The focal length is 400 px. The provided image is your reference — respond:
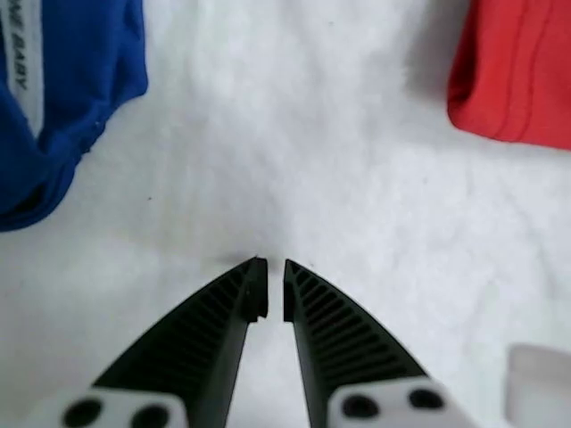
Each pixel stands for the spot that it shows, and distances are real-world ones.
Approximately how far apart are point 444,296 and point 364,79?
0.241 feet

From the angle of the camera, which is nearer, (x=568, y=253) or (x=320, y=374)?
(x=320, y=374)

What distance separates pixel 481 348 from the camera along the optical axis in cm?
13.7

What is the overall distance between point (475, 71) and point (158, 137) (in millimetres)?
85

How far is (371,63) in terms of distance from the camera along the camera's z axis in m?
0.109

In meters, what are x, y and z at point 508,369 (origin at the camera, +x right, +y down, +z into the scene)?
(0.077, 0.054, 0.140)

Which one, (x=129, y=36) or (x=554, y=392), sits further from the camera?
(x=554, y=392)

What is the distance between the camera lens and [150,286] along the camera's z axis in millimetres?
133

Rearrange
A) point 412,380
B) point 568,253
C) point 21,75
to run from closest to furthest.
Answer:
1. point 412,380
2. point 21,75
3. point 568,253

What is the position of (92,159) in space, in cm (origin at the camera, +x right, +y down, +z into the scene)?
(-5.7, -1.6, 11.9)

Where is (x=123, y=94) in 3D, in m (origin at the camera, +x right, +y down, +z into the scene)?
(-0.043, -0.032, 0.107)

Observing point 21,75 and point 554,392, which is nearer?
point 21,75

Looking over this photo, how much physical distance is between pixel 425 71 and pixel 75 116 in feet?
0.296

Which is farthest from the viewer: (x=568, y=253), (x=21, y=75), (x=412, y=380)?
(x=568, y=253)

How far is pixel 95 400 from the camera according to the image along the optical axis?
0.227 ft

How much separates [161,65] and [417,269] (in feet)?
0.319

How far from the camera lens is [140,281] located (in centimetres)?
13.2

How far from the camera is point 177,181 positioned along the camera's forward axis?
121 millimetres

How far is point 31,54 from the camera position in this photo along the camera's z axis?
3.79 inches

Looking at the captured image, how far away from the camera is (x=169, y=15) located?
0.349 feet

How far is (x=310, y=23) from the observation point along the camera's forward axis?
0.348 feet

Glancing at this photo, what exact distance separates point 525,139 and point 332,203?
53 millimetres

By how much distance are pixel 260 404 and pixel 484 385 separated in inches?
3.15
